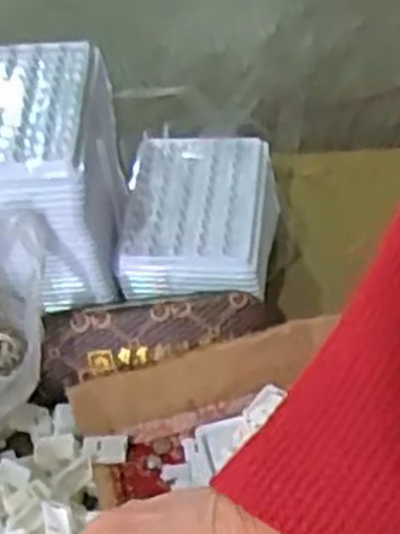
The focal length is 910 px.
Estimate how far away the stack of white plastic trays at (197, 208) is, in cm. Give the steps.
Endpoints: (122, 221), (278, 221)
True size ≈ 10.5 cm
Size in the image = 278 − 122 = 156 px
Distance from the camera = focal length × true size / size in the image = 910 × 10.5 / 156 = 61.2 cm
